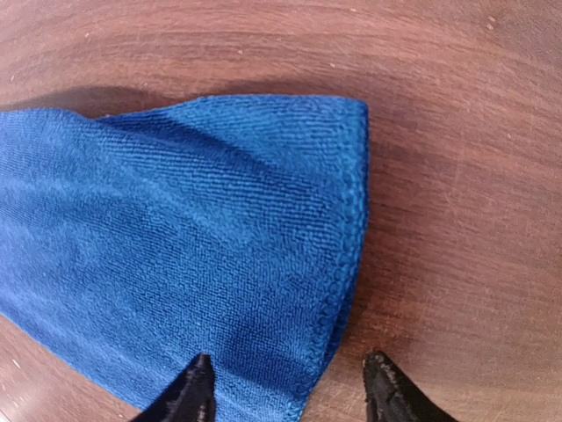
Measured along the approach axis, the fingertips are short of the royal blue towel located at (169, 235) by 2.3 cm.
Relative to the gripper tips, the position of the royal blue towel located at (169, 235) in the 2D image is higher.
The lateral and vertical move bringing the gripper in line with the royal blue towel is 4.2 cm left and 4.0 cm up.
